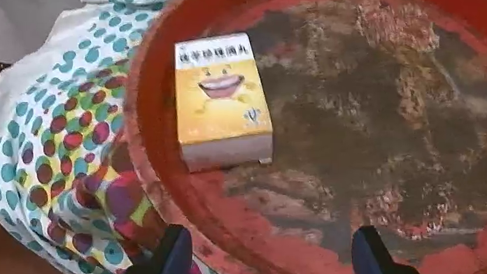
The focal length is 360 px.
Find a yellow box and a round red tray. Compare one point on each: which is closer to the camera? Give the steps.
Yellow box: at (223, 115), depth ≈ 19.4 cm
Round red tray: at (423, 115), depth ≈ 23.0 cm
Compare the depths: 19.4 < 23.0
Answer: yellow box
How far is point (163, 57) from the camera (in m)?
0.235
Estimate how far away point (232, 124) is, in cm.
19.1
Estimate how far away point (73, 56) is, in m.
0.493
